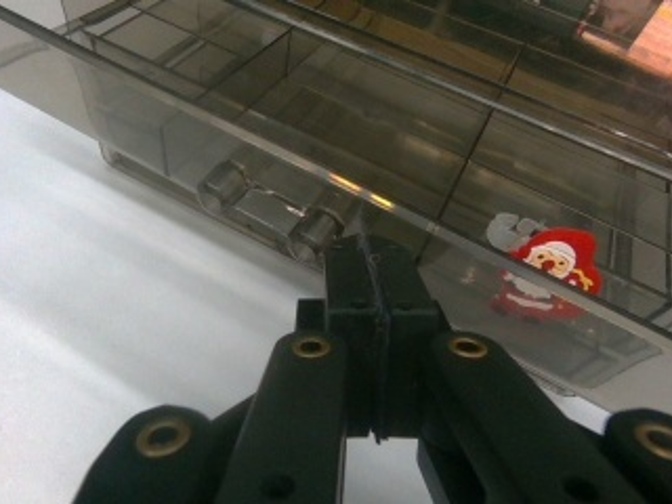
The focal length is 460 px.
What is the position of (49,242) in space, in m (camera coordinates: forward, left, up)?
(0.188, 0.122, 0.004)

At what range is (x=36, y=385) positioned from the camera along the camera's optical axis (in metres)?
0.15

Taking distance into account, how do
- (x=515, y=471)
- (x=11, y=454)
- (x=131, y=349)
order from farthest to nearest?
1. (x=131, y=349)
2. (x=11, y=454)
3. (x=515, y=471)

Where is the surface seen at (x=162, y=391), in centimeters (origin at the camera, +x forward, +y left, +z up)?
(16.2, 6.3, -5.1)

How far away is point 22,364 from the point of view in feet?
0.52

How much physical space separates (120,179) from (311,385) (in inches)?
7.41

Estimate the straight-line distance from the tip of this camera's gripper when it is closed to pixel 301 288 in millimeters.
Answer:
87

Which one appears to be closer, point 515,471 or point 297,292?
point 515,471

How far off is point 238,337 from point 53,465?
7.4 cm

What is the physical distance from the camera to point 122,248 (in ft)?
0.63

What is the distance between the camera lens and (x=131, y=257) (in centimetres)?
19.1

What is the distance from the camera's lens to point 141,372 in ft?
0.54

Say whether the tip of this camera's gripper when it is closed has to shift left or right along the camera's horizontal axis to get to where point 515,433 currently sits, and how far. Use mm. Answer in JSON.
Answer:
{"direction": "right", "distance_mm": 18}

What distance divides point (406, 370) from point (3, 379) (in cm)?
15.2

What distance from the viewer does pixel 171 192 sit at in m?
0.21

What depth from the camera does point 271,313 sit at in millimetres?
188

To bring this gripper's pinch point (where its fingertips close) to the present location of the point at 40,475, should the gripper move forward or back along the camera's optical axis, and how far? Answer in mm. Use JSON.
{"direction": "forward", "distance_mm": 28}

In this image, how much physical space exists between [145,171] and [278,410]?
0.18 m

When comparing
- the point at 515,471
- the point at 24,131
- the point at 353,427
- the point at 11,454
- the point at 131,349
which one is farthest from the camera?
the point at 24,131

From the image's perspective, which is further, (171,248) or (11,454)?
(171,248)

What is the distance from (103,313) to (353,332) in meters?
0.14

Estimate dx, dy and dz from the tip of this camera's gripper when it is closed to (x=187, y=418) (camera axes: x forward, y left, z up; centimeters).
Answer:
(-5.2, 2.4, -1.4)

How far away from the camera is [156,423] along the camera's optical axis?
0.06 meters

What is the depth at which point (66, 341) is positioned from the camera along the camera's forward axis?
0.544ft

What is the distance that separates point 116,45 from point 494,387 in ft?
0.59

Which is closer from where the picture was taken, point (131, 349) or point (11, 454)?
point (11, 454)

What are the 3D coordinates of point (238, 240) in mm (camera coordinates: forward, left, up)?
(206, 45, 5)
